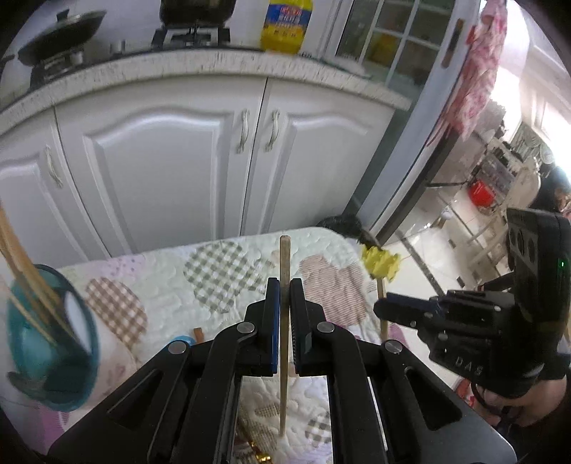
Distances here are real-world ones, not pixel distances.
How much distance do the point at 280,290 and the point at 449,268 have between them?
5.366ft

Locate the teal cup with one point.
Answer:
(48, 347)

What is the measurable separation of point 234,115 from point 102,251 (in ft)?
1.764

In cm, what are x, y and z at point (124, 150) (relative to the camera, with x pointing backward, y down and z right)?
(-34.2, -16.9, -32.4)

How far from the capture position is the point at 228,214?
63.5 cm

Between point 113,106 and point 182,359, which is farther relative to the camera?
point 113,106

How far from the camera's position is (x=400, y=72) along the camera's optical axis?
528mm

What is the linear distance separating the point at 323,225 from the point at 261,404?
2.182ft

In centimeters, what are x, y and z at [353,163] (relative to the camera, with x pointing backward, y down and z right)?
(-69.1, -23.5, 23.9)

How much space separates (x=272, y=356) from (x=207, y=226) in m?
0.611

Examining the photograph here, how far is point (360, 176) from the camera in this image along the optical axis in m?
0.766

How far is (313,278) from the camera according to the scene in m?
0.331

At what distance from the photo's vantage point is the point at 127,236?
0.509 metres

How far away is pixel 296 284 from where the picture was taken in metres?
0.112

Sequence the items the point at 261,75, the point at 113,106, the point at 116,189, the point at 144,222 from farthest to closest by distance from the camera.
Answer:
1. the point at 144,222
2. the point at 116,189
3. the point at 261,75
4. the point at 113,106

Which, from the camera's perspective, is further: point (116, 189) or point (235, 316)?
point (116, 189)

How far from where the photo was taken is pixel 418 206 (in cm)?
97.5

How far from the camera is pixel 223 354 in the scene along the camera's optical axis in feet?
0.205
